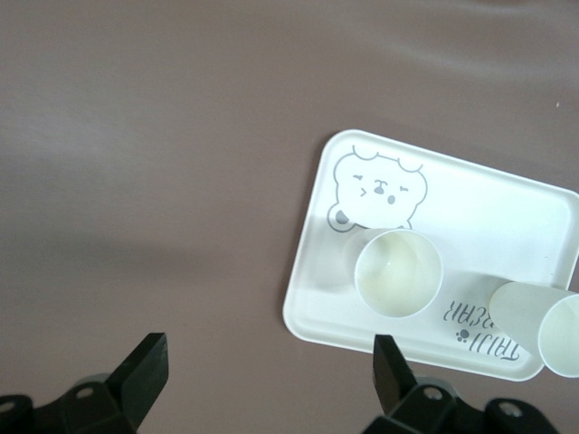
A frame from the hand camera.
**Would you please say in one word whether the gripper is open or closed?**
Open

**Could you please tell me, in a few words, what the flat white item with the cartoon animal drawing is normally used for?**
Carrying or serving items

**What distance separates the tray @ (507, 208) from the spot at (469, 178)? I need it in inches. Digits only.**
2.2

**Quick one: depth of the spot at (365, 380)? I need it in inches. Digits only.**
15.2

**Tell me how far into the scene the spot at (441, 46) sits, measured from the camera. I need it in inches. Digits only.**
14.3

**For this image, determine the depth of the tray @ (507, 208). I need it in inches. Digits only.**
15.1

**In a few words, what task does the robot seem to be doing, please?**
Arranging cups on a tray

